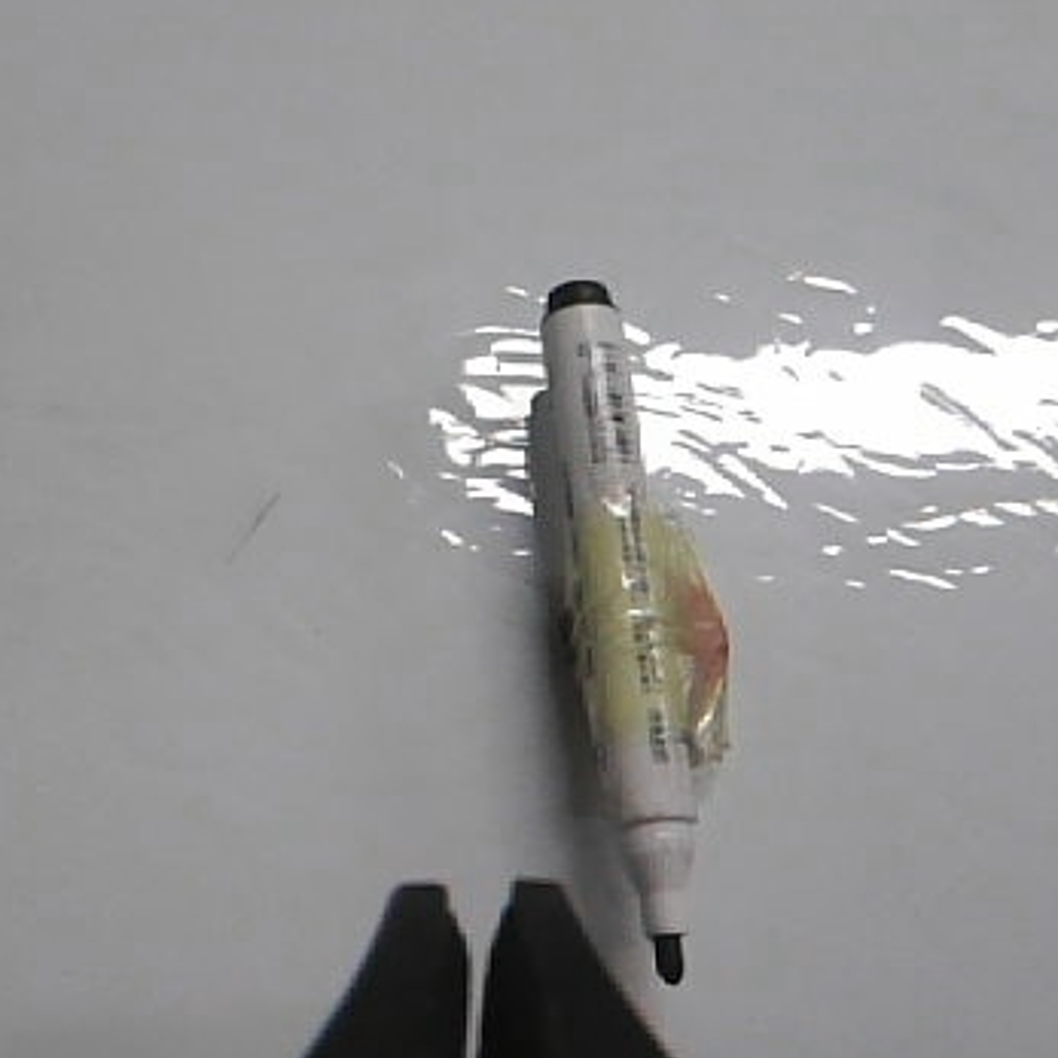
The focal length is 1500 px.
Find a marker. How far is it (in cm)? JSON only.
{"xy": [629, 577], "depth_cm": 26.6}
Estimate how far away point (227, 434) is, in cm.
30.5
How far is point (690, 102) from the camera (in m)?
0.343
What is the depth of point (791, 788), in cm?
28.4
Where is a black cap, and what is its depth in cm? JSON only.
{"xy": [580, 291], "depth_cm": 29.1}
